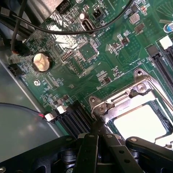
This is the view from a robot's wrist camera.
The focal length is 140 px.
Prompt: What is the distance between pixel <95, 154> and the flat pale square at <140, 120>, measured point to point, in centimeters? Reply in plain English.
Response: distance from pixel <95, 154> to the flat pale square at <140, 120> is roughly 7.9 cm

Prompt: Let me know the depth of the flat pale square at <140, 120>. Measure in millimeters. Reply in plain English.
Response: The distance between the lens and the flat pale square at <140, 120> is 144 mm.

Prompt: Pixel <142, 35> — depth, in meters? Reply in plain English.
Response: The estimated depth of pixel <142, 35> from the camera is 0.126 m.

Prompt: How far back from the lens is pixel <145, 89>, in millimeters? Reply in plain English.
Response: Seen from the camera, pixel <145, 89> lies at a depth of 134 mm.

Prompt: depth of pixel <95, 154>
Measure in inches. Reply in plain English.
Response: Pixel <95, 154> lies at roughly 3.3 in from the camera.

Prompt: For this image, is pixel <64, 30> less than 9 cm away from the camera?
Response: No.

